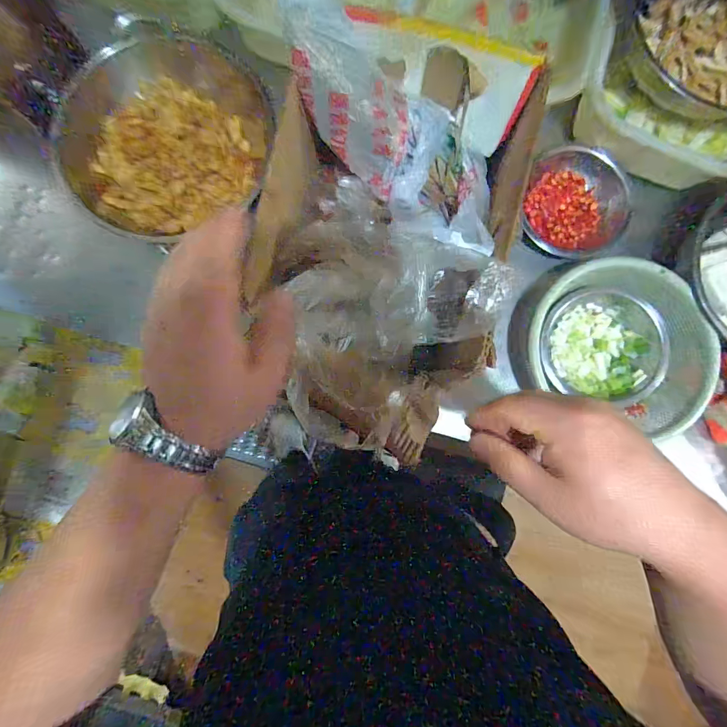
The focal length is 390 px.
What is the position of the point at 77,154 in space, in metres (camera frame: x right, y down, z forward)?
(-0.403, -0.293, 0.550)

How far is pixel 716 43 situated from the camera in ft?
1.649

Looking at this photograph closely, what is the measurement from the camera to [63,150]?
1.779 feet

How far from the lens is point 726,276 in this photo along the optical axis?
563mm

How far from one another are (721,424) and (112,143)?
976 mm

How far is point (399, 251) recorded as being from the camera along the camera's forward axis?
1.160ft

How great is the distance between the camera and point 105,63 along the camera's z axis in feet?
1.810

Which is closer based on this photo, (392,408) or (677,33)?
(392,408)

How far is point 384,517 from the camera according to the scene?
0.354 meters

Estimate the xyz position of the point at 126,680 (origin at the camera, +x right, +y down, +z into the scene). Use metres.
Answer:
(-0.149, 0.199, 0.246)

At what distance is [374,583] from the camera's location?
33.6cm

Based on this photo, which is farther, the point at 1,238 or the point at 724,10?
the point at 1,238

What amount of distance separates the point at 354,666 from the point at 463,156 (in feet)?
1.528

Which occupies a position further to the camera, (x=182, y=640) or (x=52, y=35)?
(x=52, y=35)

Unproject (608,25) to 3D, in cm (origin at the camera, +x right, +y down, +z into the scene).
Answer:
(33.5, -46.4, 53.6)

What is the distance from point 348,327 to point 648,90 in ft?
1.878

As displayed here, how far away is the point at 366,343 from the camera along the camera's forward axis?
0.359 metres

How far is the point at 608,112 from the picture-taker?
1.843 ft

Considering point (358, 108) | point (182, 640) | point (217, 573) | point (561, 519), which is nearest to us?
point (561, 519)

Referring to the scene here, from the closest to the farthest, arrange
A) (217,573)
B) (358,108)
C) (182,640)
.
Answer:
(182,640)
(217,573)
(358,108)

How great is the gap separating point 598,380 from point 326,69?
1.650 feet

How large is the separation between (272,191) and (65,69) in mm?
409

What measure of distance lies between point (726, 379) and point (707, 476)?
0.149m
